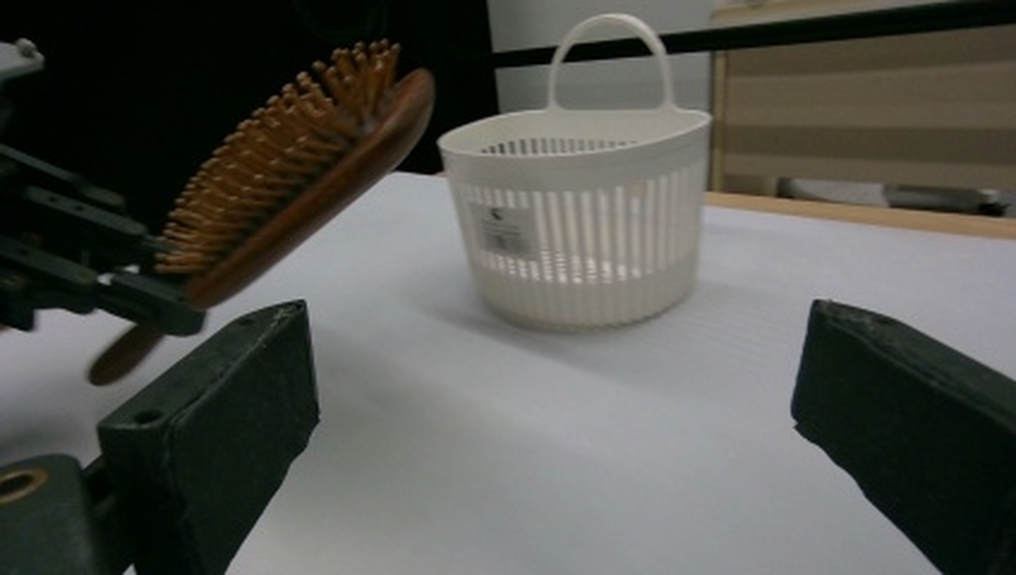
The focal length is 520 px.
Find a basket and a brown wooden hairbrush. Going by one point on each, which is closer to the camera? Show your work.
Basket: at (576, 183), depth ≈ 24.8 cm
Brown wooden hairbrush: at (334, 132), depth ≈ 18.1 cm
Comparison: 18.1 < 24.8
Closer: brown wooden hairbrush
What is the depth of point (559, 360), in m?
0.269
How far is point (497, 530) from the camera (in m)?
0.182
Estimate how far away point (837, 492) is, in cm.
17.6
